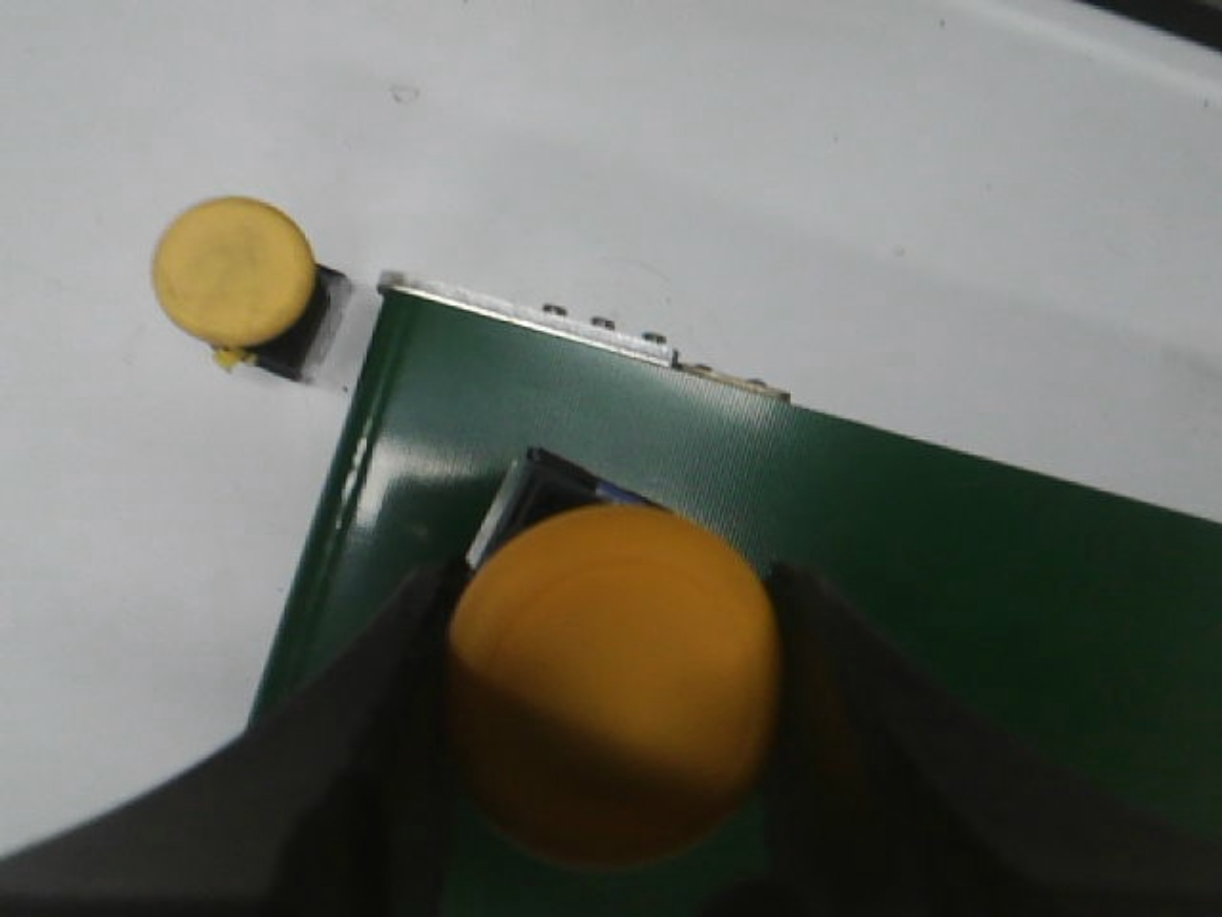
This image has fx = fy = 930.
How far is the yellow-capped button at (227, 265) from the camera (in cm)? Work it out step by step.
True size ≈ 3.7 cm
Endpoints: (179, 217), (290, 328)
Size in the image = √((290 - 179)² + (328 - 217)²) = 157 px
Distance = focal length × true size / size in the image = 930 × 3.7 / 157 = 21.9 cm
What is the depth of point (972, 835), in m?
0.067
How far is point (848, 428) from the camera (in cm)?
25.4
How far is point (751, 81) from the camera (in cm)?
33.4
